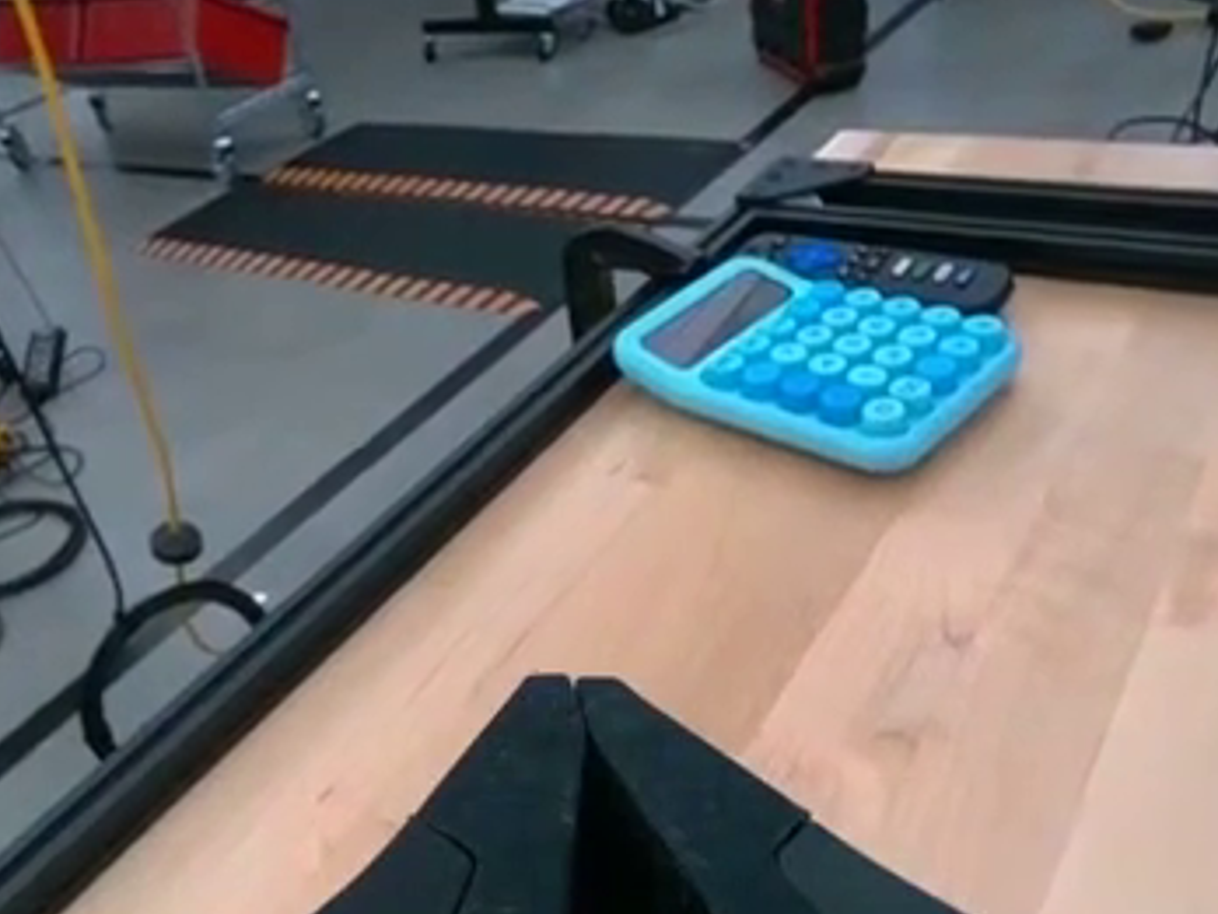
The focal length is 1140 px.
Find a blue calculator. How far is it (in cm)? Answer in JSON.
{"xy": [845, 372], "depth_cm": 47.9}
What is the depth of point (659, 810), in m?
0.077
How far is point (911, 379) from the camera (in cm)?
46.1
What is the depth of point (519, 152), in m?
3.362
